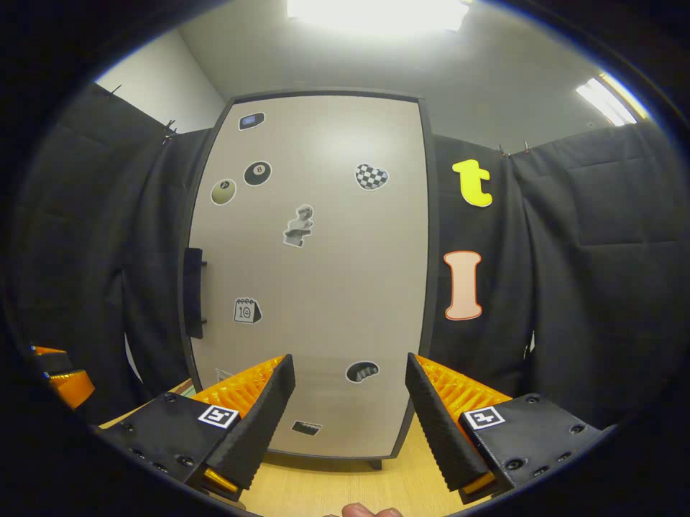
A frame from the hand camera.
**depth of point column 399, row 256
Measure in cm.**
Approximately 29.1 cm

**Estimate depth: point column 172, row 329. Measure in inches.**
Approximately 25.3 in

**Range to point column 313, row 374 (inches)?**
Approximately 11.3 in

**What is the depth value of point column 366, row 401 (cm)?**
Approximately 28.6 cm

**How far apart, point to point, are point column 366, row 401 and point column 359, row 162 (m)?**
Approximately 0.400 m

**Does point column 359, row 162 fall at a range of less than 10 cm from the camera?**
Nope

